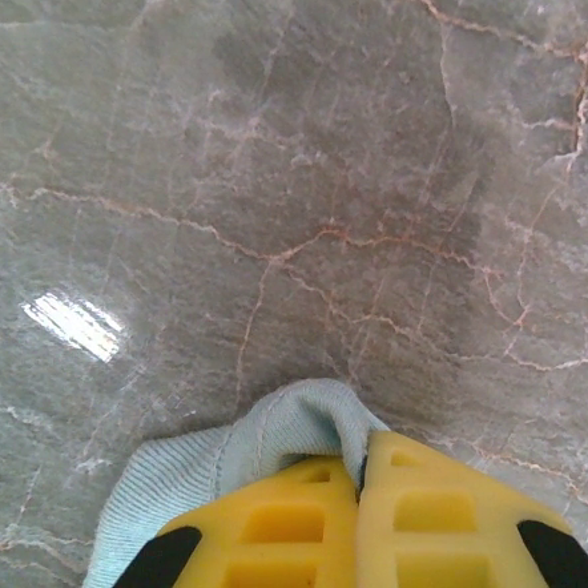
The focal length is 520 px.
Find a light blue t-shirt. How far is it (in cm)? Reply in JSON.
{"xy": [273, 438], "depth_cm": 8.0}
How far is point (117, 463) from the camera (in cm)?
9.5
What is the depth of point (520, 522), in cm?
6.0
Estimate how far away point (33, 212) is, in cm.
7.9
